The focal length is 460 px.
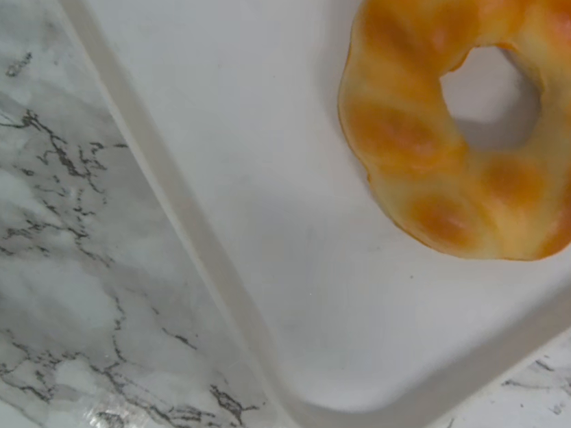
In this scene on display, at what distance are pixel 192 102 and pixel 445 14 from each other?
0.280 ft

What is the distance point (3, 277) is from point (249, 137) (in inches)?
3.67

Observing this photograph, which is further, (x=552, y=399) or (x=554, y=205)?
(x=552, y=399)

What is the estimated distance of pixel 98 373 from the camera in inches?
6.14

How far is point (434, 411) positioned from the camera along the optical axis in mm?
161

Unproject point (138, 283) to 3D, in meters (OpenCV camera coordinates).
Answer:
(-0.049, 0.022, 0.157)

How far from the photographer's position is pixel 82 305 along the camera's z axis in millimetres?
156

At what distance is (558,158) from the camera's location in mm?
143

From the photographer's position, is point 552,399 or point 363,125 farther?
point 552,399

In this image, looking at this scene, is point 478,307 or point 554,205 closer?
point 554,205

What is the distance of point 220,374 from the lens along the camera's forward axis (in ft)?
0.517

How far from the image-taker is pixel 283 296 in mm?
157

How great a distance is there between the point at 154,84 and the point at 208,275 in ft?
0.208

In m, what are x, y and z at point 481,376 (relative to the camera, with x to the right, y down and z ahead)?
(0.070, 0.055, 0.162)

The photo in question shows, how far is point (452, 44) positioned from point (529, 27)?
28mm

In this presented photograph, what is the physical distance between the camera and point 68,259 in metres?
0.156

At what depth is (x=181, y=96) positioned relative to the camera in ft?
0.514

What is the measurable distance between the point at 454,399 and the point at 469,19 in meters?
0.120

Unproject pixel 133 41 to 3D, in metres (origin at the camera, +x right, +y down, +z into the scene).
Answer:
(-0.051, -0.054, 0.157)

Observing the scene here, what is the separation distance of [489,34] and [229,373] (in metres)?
0.136

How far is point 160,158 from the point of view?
155 millimetres
